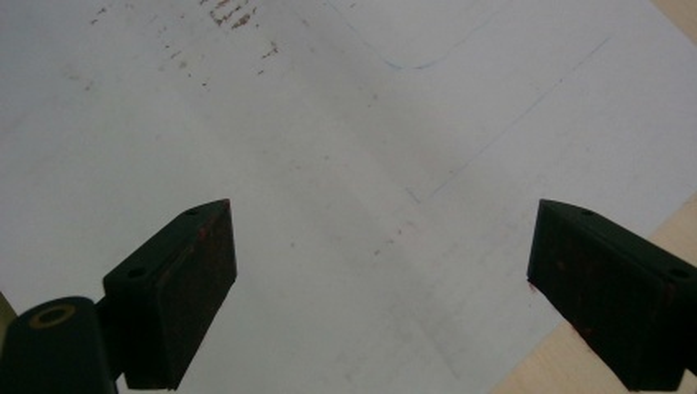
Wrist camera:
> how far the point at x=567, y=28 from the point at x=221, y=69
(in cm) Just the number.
29.1
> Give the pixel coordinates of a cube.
Not in the image
